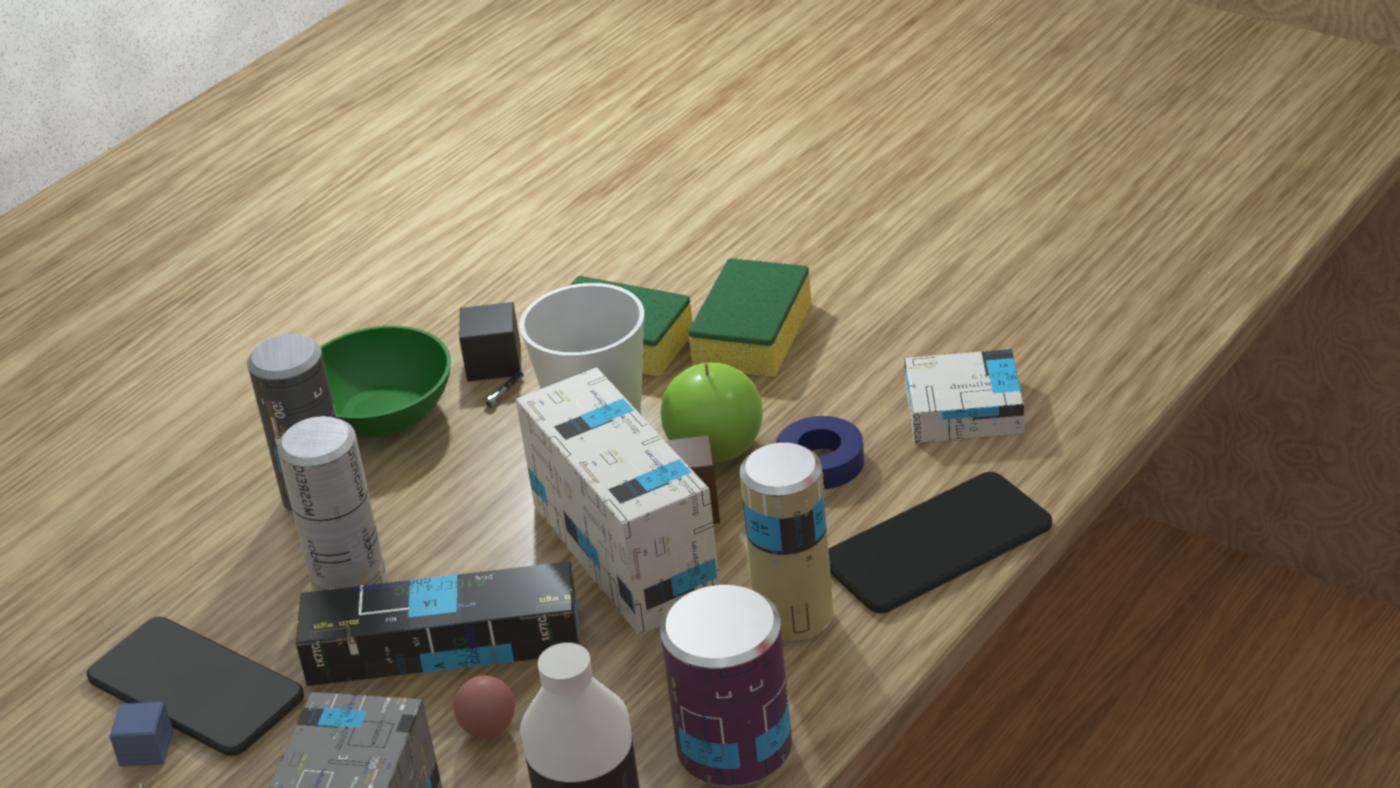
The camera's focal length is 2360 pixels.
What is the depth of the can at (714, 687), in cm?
145.2
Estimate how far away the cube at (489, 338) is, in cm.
181.8
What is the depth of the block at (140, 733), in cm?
152.3
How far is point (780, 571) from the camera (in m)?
1.538
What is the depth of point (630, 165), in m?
2.098
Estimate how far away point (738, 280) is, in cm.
186.9
